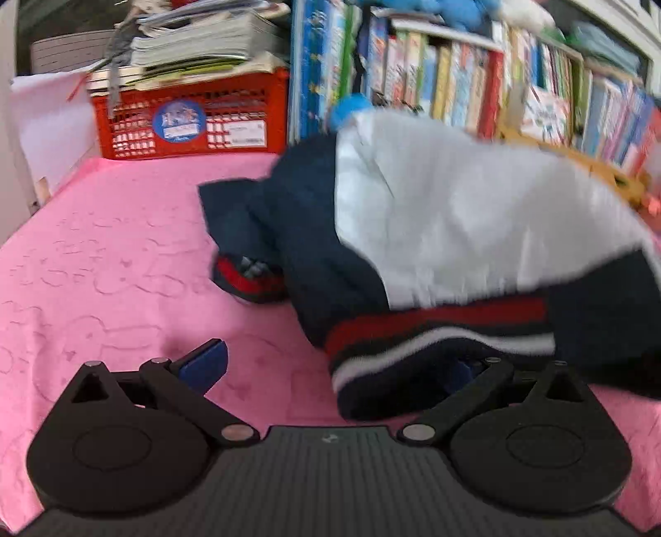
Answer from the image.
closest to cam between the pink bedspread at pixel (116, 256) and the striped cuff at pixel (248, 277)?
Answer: striped cuff
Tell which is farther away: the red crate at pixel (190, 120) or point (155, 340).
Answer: red crate at pixel (190, 120)
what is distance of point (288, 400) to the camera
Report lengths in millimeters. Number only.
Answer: 148
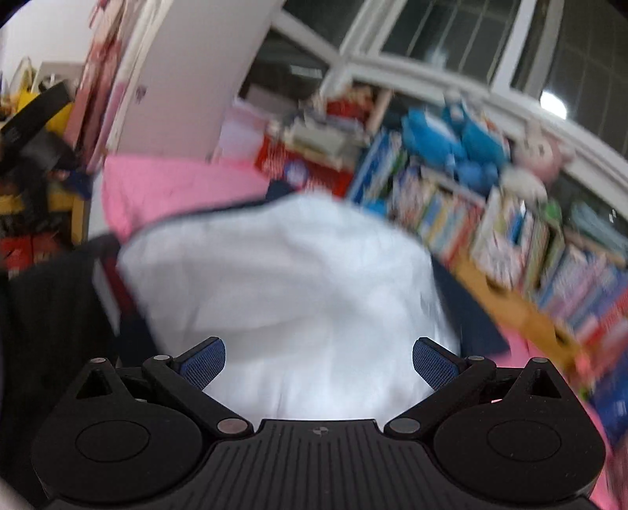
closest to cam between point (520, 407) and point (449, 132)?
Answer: point (520, 407)
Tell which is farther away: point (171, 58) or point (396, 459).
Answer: point (171, 58)
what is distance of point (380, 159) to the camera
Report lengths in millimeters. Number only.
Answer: 763
